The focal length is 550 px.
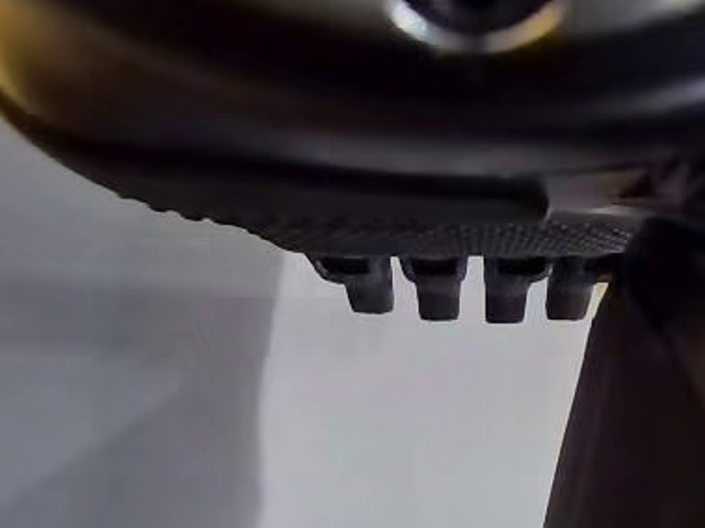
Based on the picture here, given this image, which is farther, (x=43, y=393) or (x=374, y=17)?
(x=43, y=393)

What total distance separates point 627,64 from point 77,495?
4.76 inches

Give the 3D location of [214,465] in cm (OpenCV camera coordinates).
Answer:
(-3.9, 5.9, 16.5)

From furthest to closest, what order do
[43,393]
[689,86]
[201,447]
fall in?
[201,447] > [43,393] > [689,86]

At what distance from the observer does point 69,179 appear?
0.403 ft

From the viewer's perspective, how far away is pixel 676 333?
45 millimetres

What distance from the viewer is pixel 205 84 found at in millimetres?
45

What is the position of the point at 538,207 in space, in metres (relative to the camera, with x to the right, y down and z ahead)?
(0.016, -0.005, 0.047)

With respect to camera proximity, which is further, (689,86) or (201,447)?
(201,447)

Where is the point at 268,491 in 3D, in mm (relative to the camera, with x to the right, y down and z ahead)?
(-26, 70, 170)

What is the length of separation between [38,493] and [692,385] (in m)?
0.118

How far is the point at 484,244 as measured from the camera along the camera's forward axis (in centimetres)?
5.9

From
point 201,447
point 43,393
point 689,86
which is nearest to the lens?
point 689,86

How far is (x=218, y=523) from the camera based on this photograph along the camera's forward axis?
0.165 m

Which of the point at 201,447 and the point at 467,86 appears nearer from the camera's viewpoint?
the point at 467,86

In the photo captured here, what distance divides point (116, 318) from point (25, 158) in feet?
0.106

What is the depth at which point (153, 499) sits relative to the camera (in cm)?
12.0

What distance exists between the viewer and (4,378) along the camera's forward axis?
0.381 feet

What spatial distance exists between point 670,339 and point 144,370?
10.5cm

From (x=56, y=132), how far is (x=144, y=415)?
0.081 m

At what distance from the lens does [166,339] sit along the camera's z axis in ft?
0.423

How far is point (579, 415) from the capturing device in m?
0.056
